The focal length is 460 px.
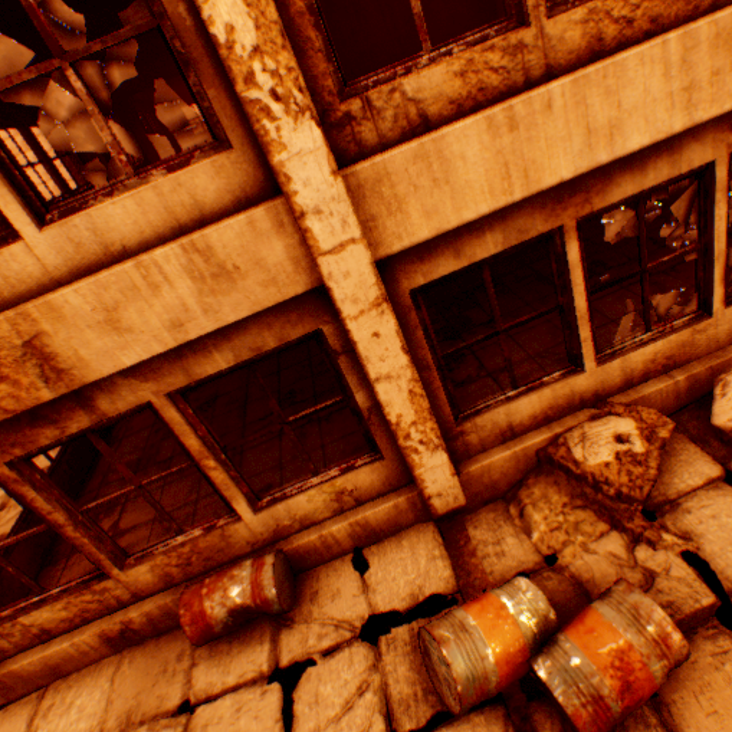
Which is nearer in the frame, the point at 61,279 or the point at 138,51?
the point at 61,279

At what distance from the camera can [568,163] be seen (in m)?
3.27

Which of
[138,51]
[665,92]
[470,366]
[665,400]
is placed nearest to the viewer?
[665,92]

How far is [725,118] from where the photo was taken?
11.3 feet

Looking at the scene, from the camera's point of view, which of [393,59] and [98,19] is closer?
[98,19]

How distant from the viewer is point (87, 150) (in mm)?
11053

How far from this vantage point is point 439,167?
3130 millimetres

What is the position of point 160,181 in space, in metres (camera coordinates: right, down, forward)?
(-1.35, -1.22, 3.00)

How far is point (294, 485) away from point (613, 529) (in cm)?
294

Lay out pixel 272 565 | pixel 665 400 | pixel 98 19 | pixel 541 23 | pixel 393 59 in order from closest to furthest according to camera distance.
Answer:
pixel 541 23, pixel 272 565, pixel 665 400, pixel 98 19, pixel 393 59

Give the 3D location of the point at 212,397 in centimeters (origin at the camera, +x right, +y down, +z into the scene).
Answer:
(-254, 50, 779)

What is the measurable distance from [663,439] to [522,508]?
1.45 m

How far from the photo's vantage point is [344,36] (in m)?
8.88

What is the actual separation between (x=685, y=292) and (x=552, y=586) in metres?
3.94

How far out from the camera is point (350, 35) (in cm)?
888

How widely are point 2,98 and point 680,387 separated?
12.0 meters

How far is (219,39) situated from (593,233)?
6879mm

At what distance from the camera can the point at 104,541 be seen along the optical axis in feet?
14.8

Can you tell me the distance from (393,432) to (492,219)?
6.56 feet

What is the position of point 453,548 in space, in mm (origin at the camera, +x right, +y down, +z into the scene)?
(883, 1799, 4681)

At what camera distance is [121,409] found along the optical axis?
379 centimetres

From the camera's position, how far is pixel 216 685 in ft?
14.1

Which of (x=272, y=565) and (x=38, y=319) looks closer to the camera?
(x=38, y=319)
